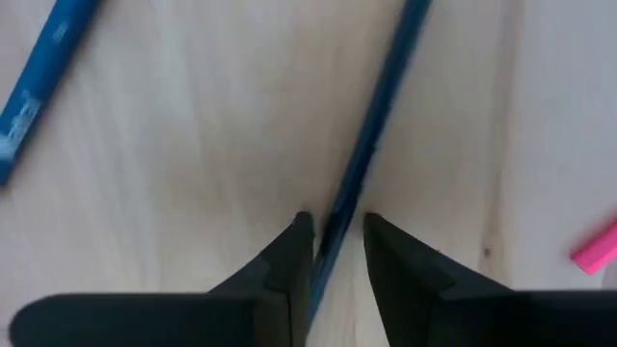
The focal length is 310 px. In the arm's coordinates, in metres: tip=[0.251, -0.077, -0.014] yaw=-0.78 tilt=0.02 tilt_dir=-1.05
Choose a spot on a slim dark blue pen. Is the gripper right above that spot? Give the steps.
Slim dark blue pen: pixel (371, 145)
Going straight down, the gripper lands at: (339, 230)
Error right in the picture ≈ 0.008 m
Error up in the picture ≈ 0.033 m
Picture right, in the arm's axes = (cos(yaw), sin(yaw)) = (cos(-0.78), sin(-0.78)) = (0.711, -0.703)
Picture up, in the arm's axes = (-sin(yaw), cos(yaw)) = (0.703, 0.711)
Move = error right · picture right + error up · picture up = 0.008 · (0.711, -0.703) + 0.033 · (0.703, 0.711) = (0.029, 0.018) m
Goal = tip + move = (0.251, -0.077) + (0.029, 0.018) = (0.280, -0.059) m
Distance to move = √(0.029² + 0.018²) = 0.034 m
Lined up (within 0.02 m)? 0.034 ≥ 0.02, so no
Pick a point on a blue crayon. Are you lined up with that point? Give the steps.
Blue crayon: pixel (40, 87)
Going straight down, the gripper lands at: (339, 230)
Error right in the picture ≈ -0.084 m
Error up in the picture ≈ 0.049 m
Picture right, in the arm's axes = (cos(yaw), sin(yaw)) = (cos(-0.78), sin(-0.78)) = (0.711, -0.703)
Picture up, in the arm's axes = (-sin(yaw), cos(yaw)) = (0.703, 0.711)
Move = error right · picture right + error up · picture up = -0.084 · (0.711, -0.703) + 0.049 · (0.703, 0.711) = (-0.025, 0.094) m
Goal = tip + move = (0.251, -0.077) + (-0.025, 0.094) = (0.226, 0.017) m
Distance to move = √((-0.025)² + 0.094²) = 0.097 m
Lined up (within 0.02 m)? 0.097 ≥ 0.02, so no
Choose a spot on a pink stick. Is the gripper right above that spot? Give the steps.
Pink stick: pixel (593, 248)
Going straight down, the gripper lands at: (339, 230)
Error right in the picture ≈ 0.083 m
Error up in the picture ≈ -0.001 m
Picture right, in the arm's axes = (cos(yaw), sin(yaw)) = (cos(-0.78), sin(-0.78)) = (0.711, -0.703)
Picture up, in the arm's axes = (-sin(yaw), cos(yaw)) = (0.703, 0.711)
Move = error right · picture right + error up · picture up = 0.083 · (0.711, -0.703) + (-0.001) · (0.703, 0.711) = (0.058, -0.059) m
Goal = tip + move = (0.251, -0.077) + (0.058, -0.059) = (0.309, -0.136) m
Distance to move = √(0.058² + (-0.059)²) = 0.083 m
Lined up (within 0.02 m)? 0.083 ≥ 0.02, so no
